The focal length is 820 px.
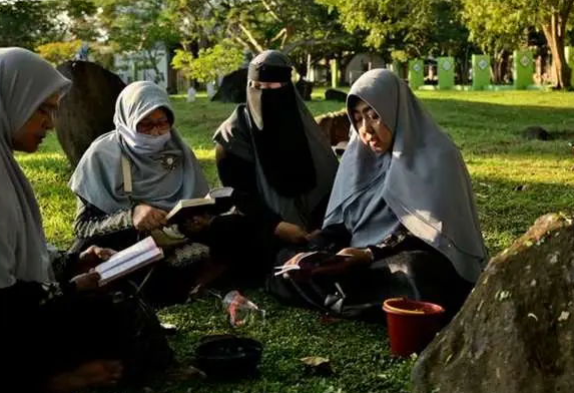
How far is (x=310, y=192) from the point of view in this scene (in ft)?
17.7

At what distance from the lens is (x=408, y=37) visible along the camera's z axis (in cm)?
3636

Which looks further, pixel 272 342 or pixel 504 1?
pixel 504 1

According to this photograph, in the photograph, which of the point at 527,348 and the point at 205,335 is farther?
the point at 205,335

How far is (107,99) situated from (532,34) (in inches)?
1337

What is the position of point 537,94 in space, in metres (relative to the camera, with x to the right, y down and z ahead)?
(7.56, -3.07, 24.74)

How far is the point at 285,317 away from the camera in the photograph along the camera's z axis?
4.46m

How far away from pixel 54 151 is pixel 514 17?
1154 centimetres

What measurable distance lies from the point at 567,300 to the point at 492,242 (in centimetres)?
335

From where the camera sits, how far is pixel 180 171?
5103 millimetres

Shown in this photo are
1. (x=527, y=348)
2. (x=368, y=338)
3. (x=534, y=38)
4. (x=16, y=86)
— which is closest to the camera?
(x=527, y=348)

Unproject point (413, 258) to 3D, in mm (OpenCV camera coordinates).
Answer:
(640, 313, 4138)

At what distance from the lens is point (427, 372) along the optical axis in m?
3.03

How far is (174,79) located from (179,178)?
3843 cm

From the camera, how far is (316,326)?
4264 millimetres

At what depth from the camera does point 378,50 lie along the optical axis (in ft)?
124

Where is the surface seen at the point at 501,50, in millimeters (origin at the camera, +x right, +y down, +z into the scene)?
(10211, -6938, 39083)

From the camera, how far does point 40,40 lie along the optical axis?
27.6m

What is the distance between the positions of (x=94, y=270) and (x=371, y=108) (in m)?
1.71

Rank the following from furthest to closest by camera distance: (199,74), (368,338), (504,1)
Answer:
(199,74), (504,1), (368,338)

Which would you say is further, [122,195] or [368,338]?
[122,195]

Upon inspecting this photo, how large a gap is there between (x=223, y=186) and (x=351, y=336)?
1455mm

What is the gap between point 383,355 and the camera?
371 cm
